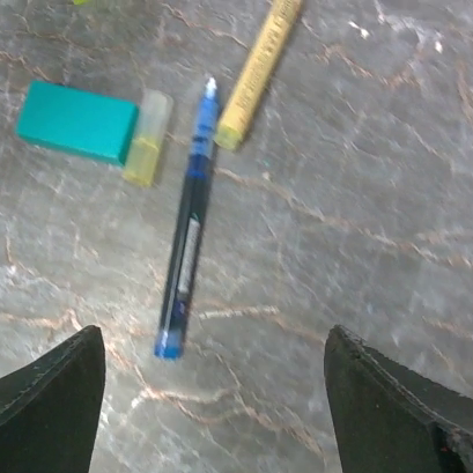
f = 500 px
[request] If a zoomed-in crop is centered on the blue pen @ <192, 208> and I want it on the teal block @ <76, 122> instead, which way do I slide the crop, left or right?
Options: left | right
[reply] left
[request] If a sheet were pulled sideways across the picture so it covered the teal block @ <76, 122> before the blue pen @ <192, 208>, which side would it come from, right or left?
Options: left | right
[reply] left
